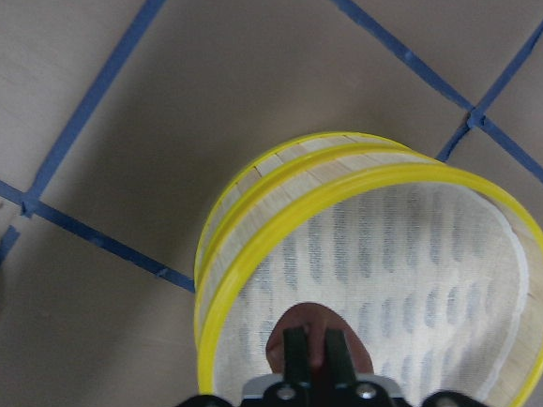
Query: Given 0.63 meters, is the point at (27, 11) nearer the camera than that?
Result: Yep
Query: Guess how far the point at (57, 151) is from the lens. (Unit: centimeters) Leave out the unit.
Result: 30.1
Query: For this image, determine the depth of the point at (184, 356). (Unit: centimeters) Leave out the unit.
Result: 36.6
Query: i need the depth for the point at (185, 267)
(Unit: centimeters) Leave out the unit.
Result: 34.3
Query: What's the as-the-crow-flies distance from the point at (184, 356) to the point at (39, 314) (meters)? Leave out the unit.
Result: 0.117
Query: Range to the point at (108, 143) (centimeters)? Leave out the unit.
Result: 30.5
